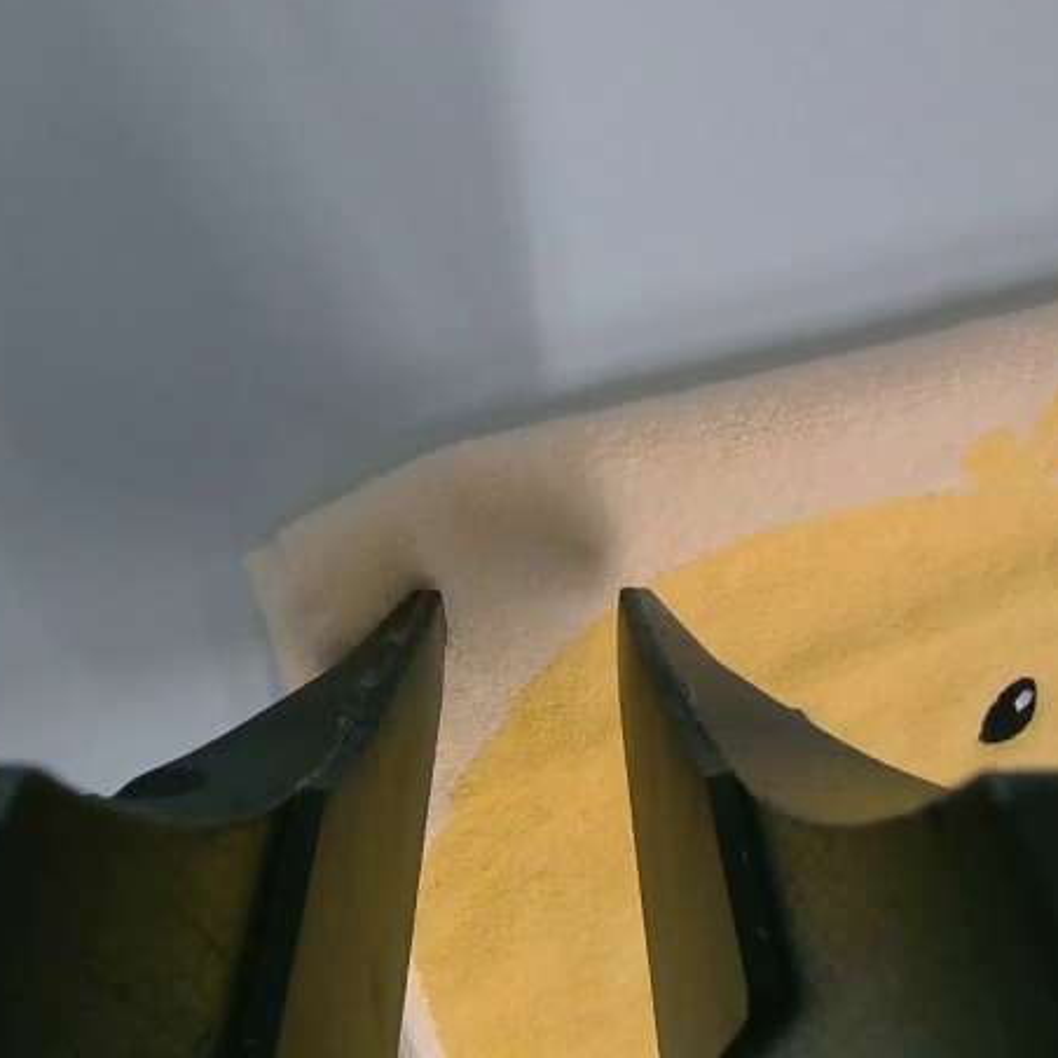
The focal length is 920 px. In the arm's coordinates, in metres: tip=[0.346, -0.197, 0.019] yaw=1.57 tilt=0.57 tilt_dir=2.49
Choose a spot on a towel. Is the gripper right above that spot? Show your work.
Towel: pixel (907, 530)
Where the gripper would land: (502, 578)
Gap right in the image ~ 0.091 m
Gap up in the image ~ -0.009 m (measured parallel to the ground, though from here the point appears above the landing spot)
Image right, in the arm's axes = (cos(yaw), sin(yaw)) = (cos(1.57), sin(1.57)) = (0.001, 1.000)
Image up, in the arm's axes = (-sin(yaw), cos(yaw)) = (-1.000, 0.001)
Move = gap right * image right + gap up * image up = 0.091 * (0.001, 1.000) + (-0.009) * (-1.000, 0.001) = (0.009, 0.091) m
New position = tip + move = (0.346, -0.197) + (0.009, 0.091) = (0.355, -0.106) m
Distance to move = sqrt(0.009**2 + 0.091**2) = 0.091 m
Lined up (within 0.02 m)? 0.091 >= 0.02, so no
